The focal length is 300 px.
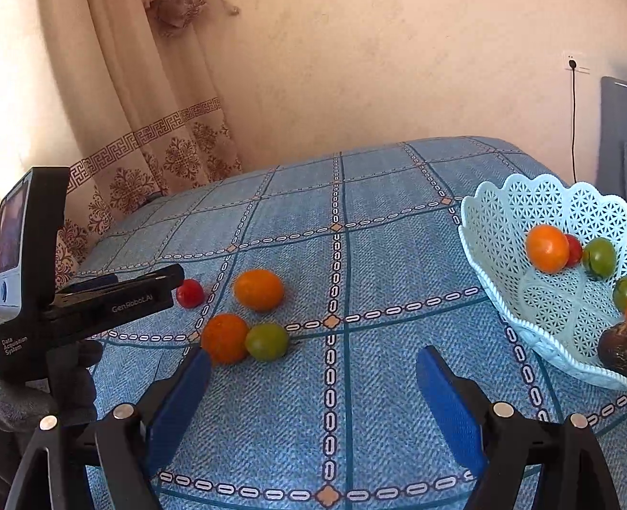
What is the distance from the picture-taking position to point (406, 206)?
0.316 metres

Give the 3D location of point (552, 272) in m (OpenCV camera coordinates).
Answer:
(0.183, 0.010, 0.171)

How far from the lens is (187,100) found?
3.138 ft

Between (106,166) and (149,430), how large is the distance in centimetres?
76.0

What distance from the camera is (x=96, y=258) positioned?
17.01 inches

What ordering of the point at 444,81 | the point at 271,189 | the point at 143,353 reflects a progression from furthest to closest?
the point at 444,81, the point at 271,189, the point at 143,353

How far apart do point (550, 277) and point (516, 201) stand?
73 millimetres

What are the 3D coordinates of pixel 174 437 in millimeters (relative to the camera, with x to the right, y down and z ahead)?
(-43, 55, 70)

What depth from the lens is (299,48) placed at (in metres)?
0.894

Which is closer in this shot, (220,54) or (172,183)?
(172,183)

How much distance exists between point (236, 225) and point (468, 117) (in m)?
1.028

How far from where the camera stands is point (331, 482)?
125 mm

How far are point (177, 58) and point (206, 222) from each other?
2.954 feet

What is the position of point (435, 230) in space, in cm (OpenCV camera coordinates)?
(11.9, -2.5, 27.0)

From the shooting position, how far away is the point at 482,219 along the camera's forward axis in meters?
0.198

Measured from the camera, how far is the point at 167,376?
0.211 meters

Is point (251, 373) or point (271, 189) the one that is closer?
point (251, 373)

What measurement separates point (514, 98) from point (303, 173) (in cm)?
101.3

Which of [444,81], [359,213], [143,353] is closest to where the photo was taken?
[143,353]

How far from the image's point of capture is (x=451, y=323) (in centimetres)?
18.6

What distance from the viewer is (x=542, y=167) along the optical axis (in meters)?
0.320

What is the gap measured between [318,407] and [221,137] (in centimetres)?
113.4
